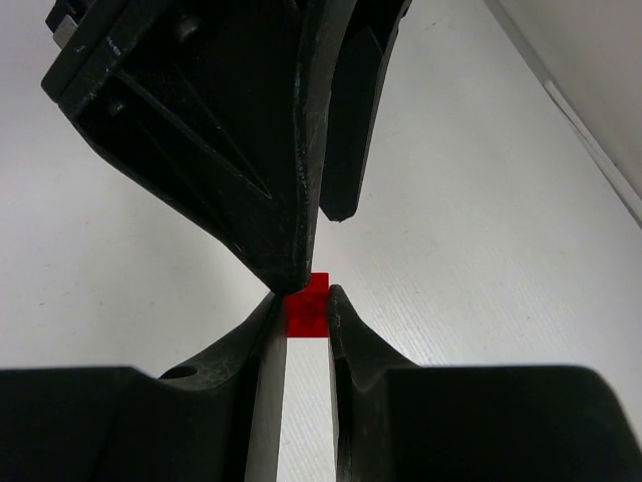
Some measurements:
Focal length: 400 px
Camera-wise, the point at (x=162, y=440) or the point at (x=512, y=62), which is closer? the point at (x=162, y=440)
Would you say the point at (x=235, y=35) lies more than 6 inches from where the camera is? Answer yes or no. no
What's the as-the-crow-flies distance from the red lego at (x=307, y=312) to the point at (x=235, y=35)? about 3.6 inches
